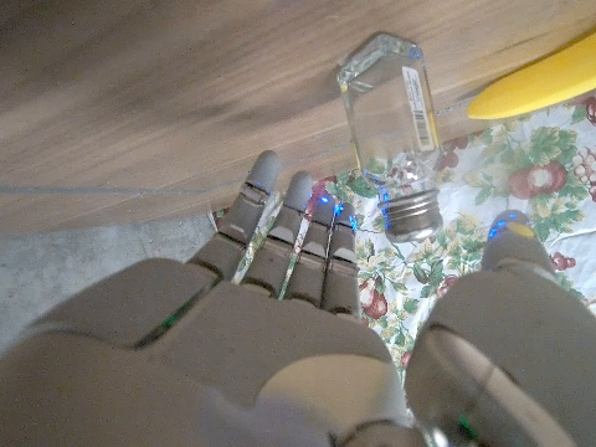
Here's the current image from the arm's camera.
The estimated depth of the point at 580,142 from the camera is 0.43 m.
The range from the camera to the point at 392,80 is 0.13 m.
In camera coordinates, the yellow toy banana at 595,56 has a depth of 0.17 m.
